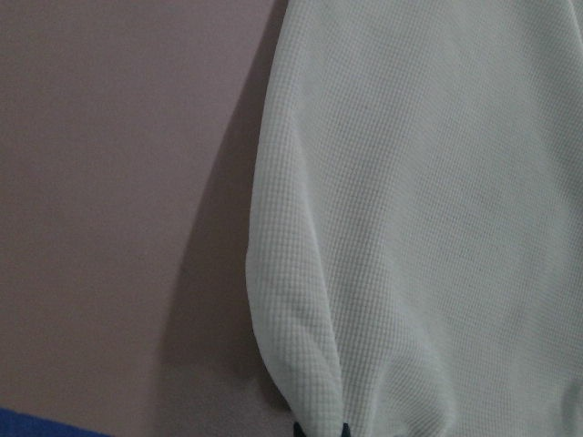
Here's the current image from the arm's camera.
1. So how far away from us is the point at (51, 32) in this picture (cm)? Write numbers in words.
Fifteen centimetres.
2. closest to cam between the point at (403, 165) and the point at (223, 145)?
The point at (223, 145).
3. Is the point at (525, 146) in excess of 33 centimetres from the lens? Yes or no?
No.
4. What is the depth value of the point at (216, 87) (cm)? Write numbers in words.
Eighteen centimetres.
